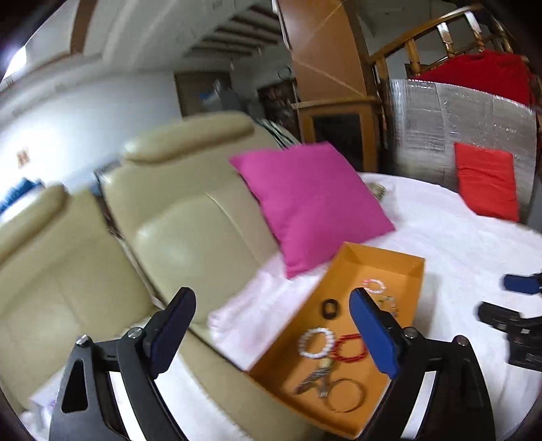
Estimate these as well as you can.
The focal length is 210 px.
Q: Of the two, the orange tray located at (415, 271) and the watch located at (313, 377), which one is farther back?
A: It's the orange tray.
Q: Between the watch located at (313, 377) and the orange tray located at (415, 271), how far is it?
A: It's about 0.307 m.
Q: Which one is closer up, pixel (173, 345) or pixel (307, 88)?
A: Pixel (173, 345).
